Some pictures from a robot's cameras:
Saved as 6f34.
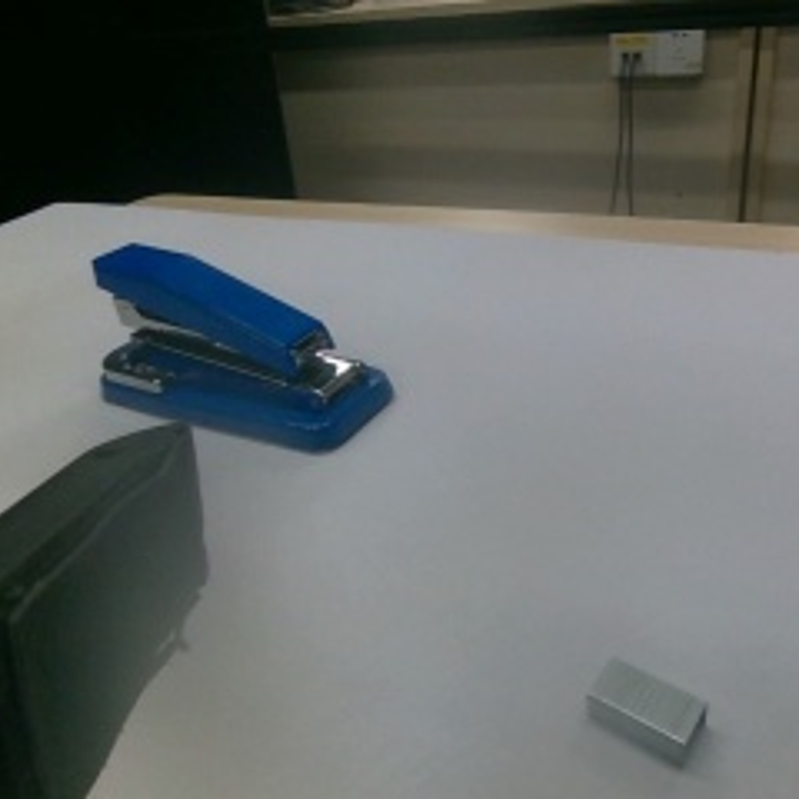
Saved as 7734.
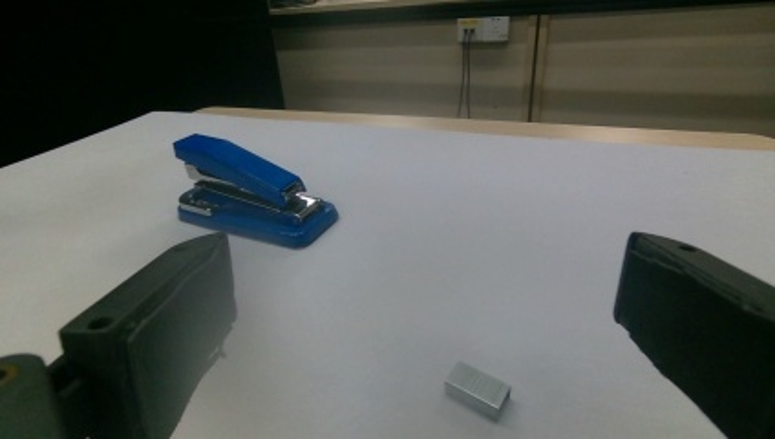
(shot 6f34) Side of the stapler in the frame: left.
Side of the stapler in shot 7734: left.
